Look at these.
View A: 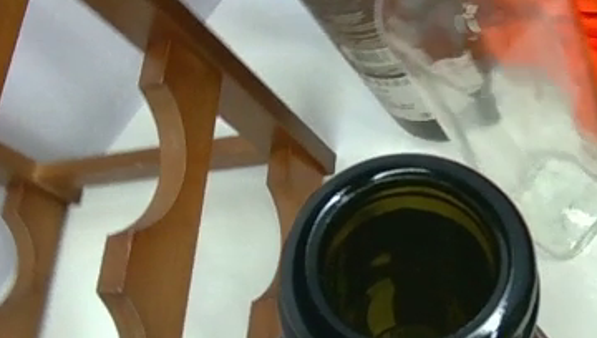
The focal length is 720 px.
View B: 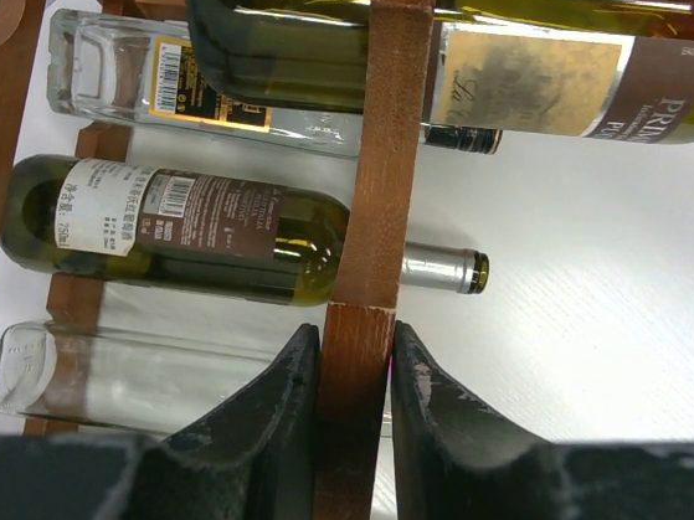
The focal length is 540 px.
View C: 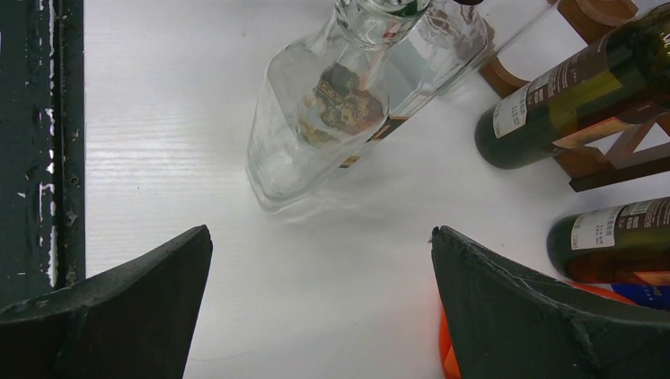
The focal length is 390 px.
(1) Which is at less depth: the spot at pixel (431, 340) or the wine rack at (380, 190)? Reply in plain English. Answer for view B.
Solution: The wine rack at (380, 190).
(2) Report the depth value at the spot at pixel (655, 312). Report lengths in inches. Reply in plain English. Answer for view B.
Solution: Close to 14.2 in.
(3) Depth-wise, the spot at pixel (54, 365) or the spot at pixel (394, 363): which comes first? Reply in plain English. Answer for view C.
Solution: Should be the spot at pixel (54, 365).
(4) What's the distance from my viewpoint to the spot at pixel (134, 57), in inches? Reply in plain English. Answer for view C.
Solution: Roughly 13.8 in from the viewpoint.
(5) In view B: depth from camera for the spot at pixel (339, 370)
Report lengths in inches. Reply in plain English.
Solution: Depth: 4.1 in.
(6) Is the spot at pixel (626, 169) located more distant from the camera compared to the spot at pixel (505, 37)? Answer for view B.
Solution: yes
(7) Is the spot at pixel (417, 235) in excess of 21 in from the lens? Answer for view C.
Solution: no
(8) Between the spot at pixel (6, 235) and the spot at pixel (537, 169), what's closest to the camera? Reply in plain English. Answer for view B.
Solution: The spot at pixel (6, 235) is nearer the lens.
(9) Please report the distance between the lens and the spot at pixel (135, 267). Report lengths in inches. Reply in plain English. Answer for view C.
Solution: 3.9 in.
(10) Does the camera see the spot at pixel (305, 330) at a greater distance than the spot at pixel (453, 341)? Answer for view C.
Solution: yes
